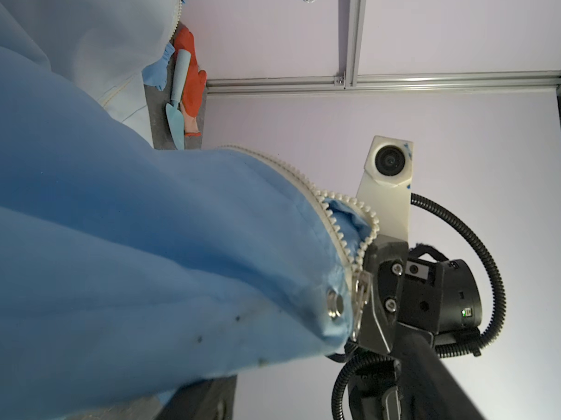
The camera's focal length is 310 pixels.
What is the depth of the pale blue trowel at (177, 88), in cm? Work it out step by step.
Physical size ~ 18.1 cm
Opposite edges: (173, 142), (181, 49)
Size in pixels = sqrt((181 - 173)**2 + (142 - 49)**2) = 93 px
Depth = focal length * physical size / size in pixels = 310 * 18.1 / 93 = 60.3 cm
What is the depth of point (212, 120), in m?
0.856
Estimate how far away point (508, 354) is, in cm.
69.9
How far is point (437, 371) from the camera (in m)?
0.080
